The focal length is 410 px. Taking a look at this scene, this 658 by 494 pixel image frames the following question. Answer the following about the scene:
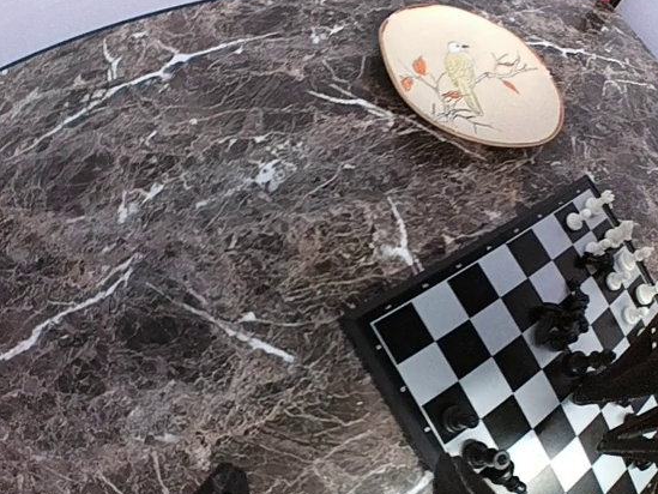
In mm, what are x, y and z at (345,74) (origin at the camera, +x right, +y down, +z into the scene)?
(16, -162, 366)

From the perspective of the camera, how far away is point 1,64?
0.34 meters

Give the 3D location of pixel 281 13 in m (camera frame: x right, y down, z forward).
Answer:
(-0.051, -0.249, 0.392)

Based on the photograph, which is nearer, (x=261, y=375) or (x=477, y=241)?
(x=261, y=375)

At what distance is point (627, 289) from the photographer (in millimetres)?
303

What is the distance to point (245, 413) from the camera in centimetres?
24.9

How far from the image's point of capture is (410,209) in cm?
32.0

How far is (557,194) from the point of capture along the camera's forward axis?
1.080ft

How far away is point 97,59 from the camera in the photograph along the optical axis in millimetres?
343

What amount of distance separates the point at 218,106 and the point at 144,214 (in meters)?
0.12

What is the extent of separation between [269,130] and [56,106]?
21.3 centimetres

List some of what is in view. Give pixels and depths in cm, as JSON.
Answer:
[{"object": "marble table", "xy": [199, 212], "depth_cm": 29.7}]

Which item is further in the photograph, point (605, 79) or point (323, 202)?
point (605, 79)

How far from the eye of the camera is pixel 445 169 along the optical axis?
1.112 feet

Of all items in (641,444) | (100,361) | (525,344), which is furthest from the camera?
(525,344)

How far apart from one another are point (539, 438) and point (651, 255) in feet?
0.82

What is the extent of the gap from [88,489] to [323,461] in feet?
0.54

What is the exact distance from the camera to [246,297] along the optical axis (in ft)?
0.91
